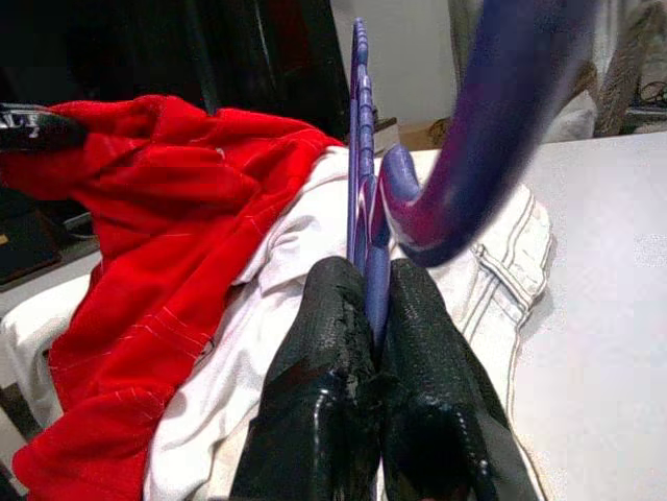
Can you see whether the spot at pixel 140,237 or the spot at pixel 560,63 is farther from the camera?

the spot at pixel 140,237

What's the range from the camera to the spot at pixel 274,243?

about 29.6 centimeters

What depth would a depth sensor at the camera report for the spot at pixel 137,193?

about 32.2 centimeters

